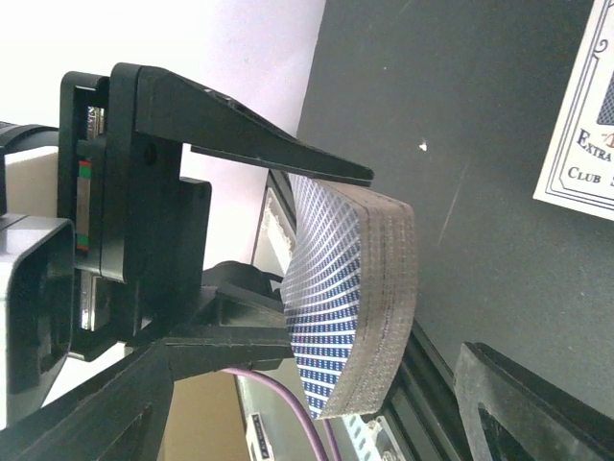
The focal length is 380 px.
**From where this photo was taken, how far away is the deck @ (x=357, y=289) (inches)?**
3.8

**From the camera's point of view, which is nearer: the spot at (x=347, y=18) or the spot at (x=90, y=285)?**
spot at (x=90, y=285)

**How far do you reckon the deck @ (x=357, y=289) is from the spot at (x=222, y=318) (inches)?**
4.0

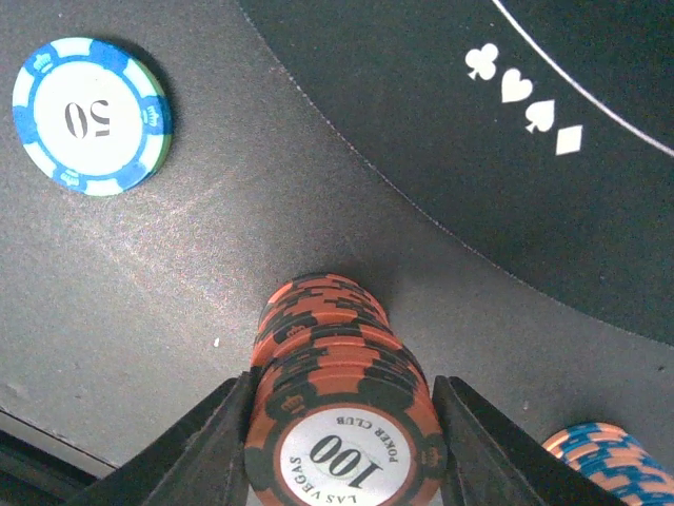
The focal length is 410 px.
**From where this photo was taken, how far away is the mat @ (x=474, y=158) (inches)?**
4.5

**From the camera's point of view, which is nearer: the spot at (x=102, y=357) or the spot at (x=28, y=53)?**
spot at (x=28, y=53)

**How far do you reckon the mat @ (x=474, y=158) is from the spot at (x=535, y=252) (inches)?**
1.4

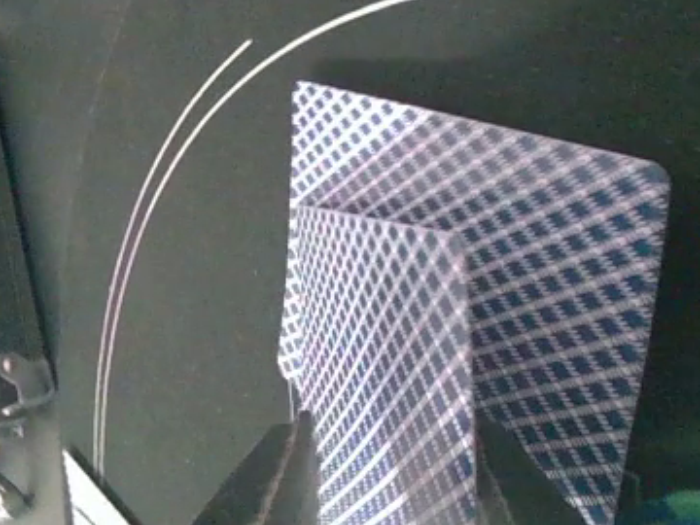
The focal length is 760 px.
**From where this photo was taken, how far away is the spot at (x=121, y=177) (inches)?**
9.5

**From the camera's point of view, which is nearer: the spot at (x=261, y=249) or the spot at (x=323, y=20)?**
spot at (x=323, y=20)

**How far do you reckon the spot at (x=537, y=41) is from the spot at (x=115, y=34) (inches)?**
6.6

